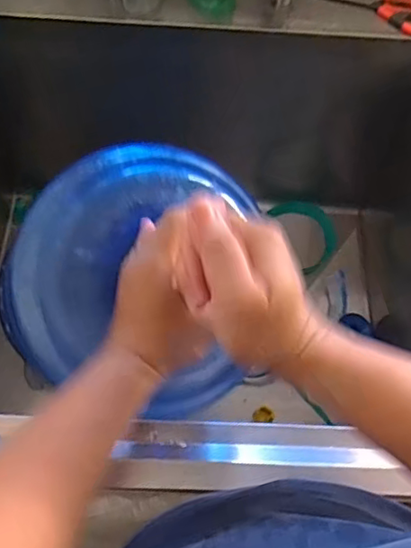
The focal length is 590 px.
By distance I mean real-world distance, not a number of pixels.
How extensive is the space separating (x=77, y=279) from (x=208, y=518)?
0.226 meters

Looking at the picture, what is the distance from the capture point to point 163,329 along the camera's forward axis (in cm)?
41.0

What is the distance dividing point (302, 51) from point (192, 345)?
0.675m

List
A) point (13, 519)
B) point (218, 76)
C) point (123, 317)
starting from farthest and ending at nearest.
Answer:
point (218, 76), point (123, 317), point (13, 519)

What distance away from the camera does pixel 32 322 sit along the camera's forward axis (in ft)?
1.659

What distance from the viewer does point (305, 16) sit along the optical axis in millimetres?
724

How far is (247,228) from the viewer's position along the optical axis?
338 millimetres

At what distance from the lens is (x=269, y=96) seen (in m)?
0.982

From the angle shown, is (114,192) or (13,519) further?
(114,192)

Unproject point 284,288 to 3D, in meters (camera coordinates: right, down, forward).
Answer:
(0.044, 0.008, 0.332)

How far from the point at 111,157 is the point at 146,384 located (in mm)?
229

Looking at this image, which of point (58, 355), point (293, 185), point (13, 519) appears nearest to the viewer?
point (13, 519)

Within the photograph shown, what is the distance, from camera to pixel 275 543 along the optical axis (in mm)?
298

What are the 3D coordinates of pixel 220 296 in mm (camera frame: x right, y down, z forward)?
(8, 12, 326)

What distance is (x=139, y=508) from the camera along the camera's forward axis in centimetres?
82.4

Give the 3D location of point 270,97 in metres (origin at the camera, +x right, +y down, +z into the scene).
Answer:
(0.109, -0.297, 0.984)

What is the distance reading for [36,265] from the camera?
1.674ft

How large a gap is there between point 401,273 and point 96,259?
1.829ft

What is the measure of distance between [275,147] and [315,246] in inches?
7.34

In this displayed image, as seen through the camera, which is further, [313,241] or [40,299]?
[313,241]

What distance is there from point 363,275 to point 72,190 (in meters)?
0.605

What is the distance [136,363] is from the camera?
0.407m

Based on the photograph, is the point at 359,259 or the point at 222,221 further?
the point at 359,259
